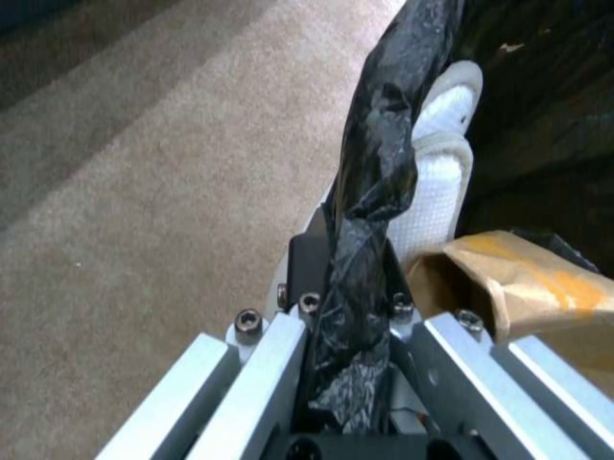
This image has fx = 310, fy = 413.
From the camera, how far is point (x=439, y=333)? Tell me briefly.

8.3 centimetres or so.

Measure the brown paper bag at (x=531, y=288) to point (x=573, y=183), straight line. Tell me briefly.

Straight line: 9.6 centimetres.

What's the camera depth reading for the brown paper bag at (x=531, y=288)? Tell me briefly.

That's 13.1 centimetres.

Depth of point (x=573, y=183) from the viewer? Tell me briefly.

It's about 18.8 centimetres away.

